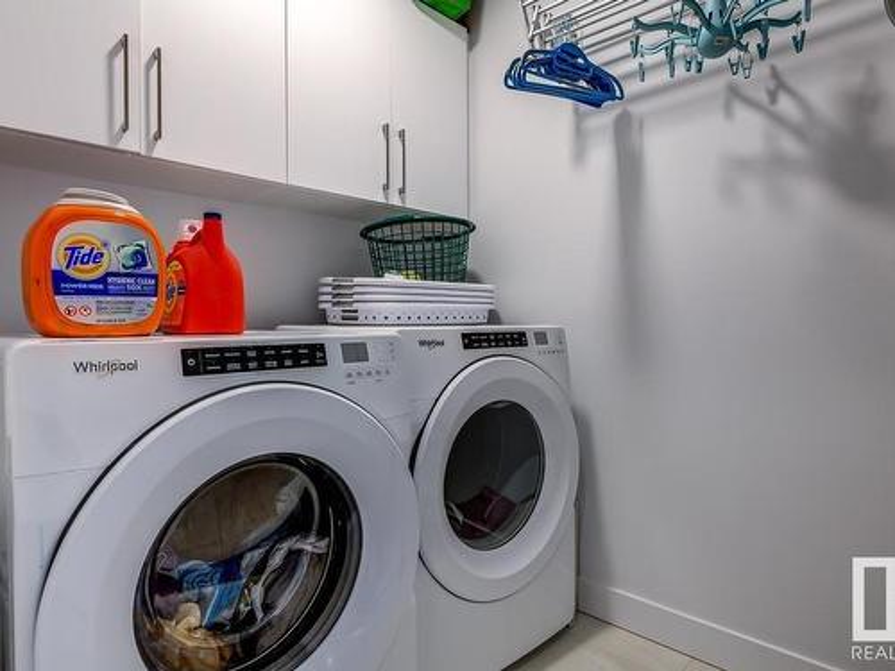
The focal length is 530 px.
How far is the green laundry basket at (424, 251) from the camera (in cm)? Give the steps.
Endpoints: (359, 234), (470, 243)
Actual size ~ 34.0 cm
Apparent size = sqrt((470 - 359)**2 + (243 - 234)**2) = 111 px
Depth = focal length * actual size / apparent size = 530 * 34.0 / 111 = 162.3 cm
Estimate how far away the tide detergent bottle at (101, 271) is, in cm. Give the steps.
Endpoints: (93, 189), (93, 337)
Actual size ~ 22.9 cm
Apparent size = 337 - 189 = 148 px
Depth = focal length * actual size / apparent size = 530 * 22.9 / 148 = 82.0 cm
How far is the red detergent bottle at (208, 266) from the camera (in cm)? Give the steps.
Endpoints: (206, 212), (206, 335)
Actual size ~ 22.8 cm
Apparent size = 335 - 212 = 123 px
Depth = focal length * actual size / apparent size = 530 * 22.8 / 123 = 98.2 cm
